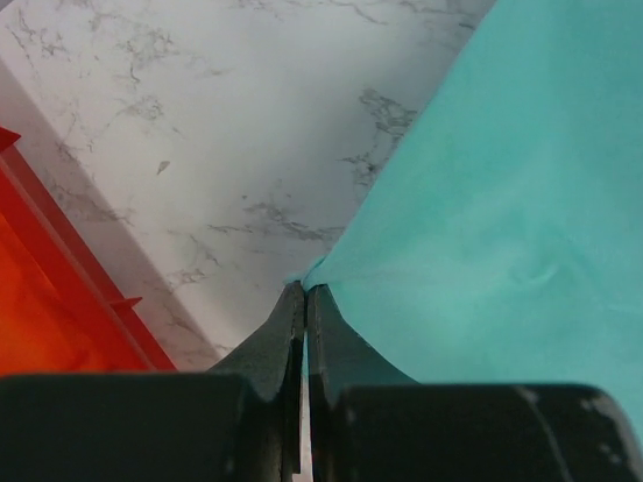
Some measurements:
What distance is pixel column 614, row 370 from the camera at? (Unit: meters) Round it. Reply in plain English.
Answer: About 0.26 m from the camera.
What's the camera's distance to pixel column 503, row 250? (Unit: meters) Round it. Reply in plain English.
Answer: Around 0.26 m.
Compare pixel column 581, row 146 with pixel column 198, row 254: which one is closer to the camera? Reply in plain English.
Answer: Should be pixel column 581, row 146.
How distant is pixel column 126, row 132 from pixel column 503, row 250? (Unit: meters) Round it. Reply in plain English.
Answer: 0.26 m
